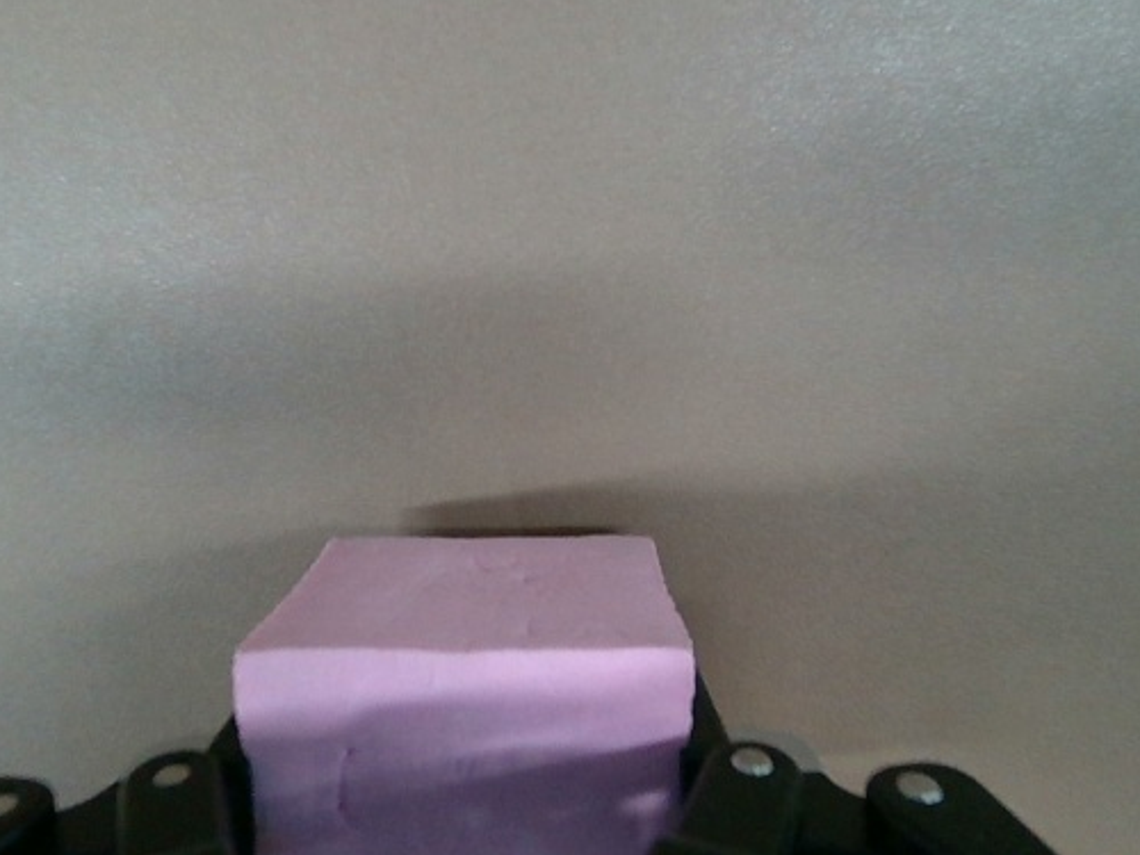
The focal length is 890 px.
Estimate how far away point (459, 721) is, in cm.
11.5
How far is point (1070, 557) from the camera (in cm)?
18.0
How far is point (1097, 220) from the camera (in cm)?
16.9
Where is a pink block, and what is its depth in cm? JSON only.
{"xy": [463, 710], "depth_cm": 11.4}
